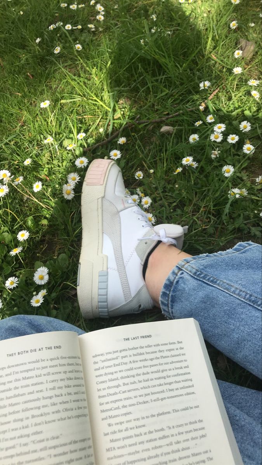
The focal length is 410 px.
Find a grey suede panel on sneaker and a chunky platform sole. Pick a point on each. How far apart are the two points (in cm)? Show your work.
Grey suede panel on sneaker: pixel (115, 241), depth ~ 70.3 cm
Chunky platform sole: pixel (92, 244), depth ~ 70.3 cm
Offset across the image ~ 3.9 cm
Depth offset = 70.3 - 70.3 = 0.0 cm
Straight-line distance = sqrt(offset across the image**2 + depth offset**2) = sqrt(3.9**2 + 0.0**2) = 3.9 cm
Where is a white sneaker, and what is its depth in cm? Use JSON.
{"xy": [115, 245], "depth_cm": 69.9}
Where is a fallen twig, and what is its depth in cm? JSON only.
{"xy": [143, 121], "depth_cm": 81.7}
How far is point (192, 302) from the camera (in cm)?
57.4
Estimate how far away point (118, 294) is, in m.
0.66
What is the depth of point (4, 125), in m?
0.84
